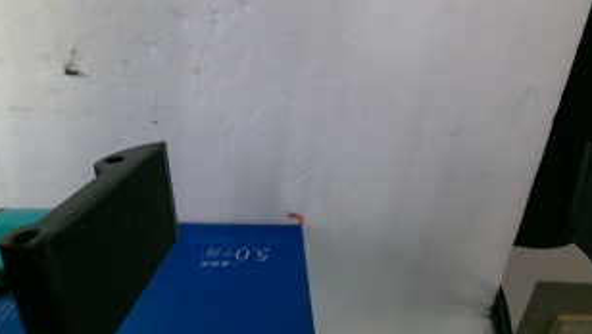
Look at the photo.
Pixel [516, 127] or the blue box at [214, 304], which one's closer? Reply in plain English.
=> Looks like the blue box at [214, 304].
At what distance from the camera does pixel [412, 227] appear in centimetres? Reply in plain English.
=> Roughly 25.3 centimetres from the viewpoint.
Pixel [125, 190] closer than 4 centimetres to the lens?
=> no
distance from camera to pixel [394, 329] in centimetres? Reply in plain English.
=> I'd say 28.9 centimetres.
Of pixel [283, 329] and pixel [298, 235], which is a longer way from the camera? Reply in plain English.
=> Farther: pixel [298, 235]
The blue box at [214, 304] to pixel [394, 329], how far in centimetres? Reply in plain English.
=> 15.5 centimetres or so.
